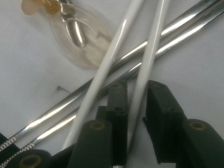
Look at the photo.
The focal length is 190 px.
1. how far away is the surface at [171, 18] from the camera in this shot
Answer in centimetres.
About 11.2 cm
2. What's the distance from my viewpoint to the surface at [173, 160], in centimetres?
About 7.0 cm
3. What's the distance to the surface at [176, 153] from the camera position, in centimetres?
About 6.9 cm
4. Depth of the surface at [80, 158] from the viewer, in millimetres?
About 52 mm
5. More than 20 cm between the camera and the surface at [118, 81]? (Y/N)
N
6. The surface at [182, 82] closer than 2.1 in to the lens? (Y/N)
N
